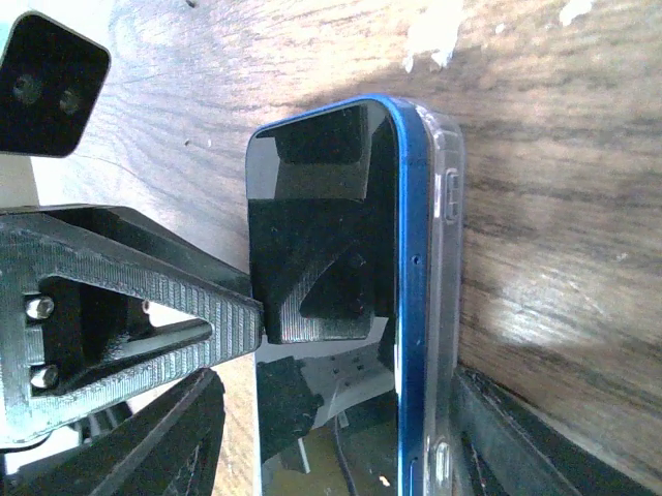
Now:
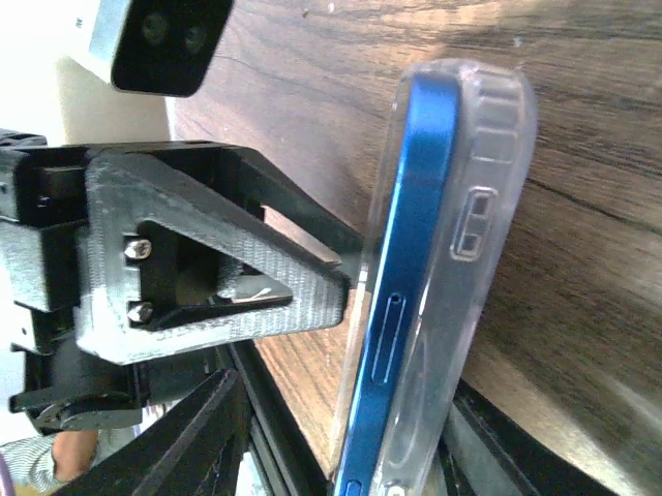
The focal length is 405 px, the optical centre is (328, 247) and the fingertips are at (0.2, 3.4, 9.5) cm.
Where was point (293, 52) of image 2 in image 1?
[178, 173]
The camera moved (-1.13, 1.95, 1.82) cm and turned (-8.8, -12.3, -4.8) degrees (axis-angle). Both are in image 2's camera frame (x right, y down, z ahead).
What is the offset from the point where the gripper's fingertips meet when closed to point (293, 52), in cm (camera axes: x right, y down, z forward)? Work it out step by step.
Match in image 1: (178, 173)
Lens distortion: small
Without the rotation = (178, 173) rotated by (8.8, 12.3, 4.8) degrees = (276, 103)
Parallax in y = 103 − 52 = 51 px
Pixels from centre = 103 − 247 = -144 px
Depth = (focal length × move down − pixels from centre × move ahead) / parallax = (405 × 1.95 − (-144) × 1.82) / 51 = (789.75 − (-262.08)) / 51 = 1051.83 / 51 = 20.6 cm
Right of the camera ≈ -1.8 cm
Down from the camera ≈ -10.1 cm
From the fingertips = (right, down, depth) − fingertips = (-1.8, -10.1, 20.6) − (0.2, 3.4, 9.5) = (-2.0, -13.5, 11.1) cm
Would the fingertips close on that exact spot? no
